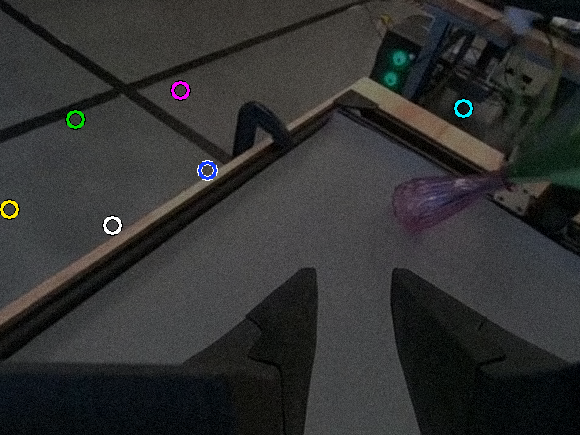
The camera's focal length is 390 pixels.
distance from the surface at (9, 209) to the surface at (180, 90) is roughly one hundred twelve centimetres
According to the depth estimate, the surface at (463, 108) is two hundred seventy centimetres from the camera.
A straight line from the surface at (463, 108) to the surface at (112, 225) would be two hundred thirty-seven centimetres long.
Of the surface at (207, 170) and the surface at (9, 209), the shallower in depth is the surface at (9, 209).
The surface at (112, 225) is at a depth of one hundred fifty-six centimetres.
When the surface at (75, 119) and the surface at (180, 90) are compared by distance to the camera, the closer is the surface at (75, 119).
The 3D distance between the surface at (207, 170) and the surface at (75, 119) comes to sixty-eight centimetres.
